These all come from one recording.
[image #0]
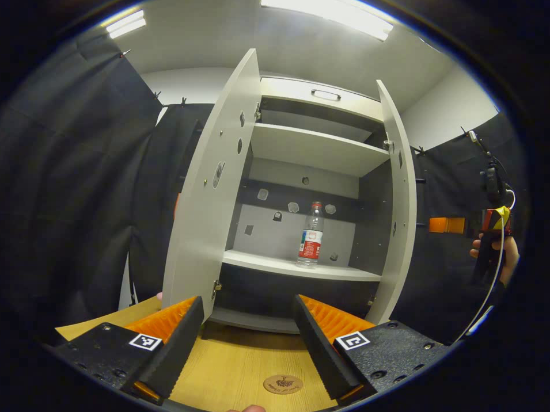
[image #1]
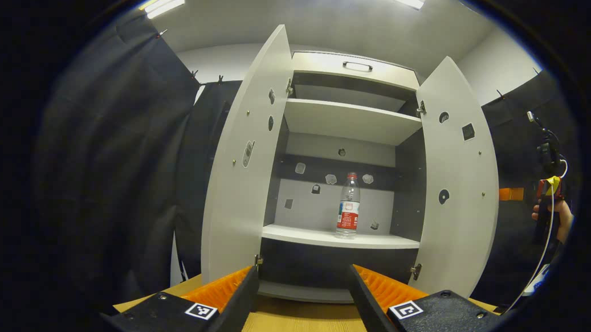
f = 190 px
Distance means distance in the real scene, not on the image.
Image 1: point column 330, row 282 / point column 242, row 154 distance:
22 inches
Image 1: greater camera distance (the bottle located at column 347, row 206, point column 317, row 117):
point column 317, row 117
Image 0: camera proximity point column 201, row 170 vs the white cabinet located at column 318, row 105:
point column 201, row 170
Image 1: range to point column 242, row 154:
12 inches
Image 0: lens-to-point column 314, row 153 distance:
25 inches
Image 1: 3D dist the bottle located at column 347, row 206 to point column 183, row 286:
28 inches
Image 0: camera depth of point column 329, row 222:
29 inches
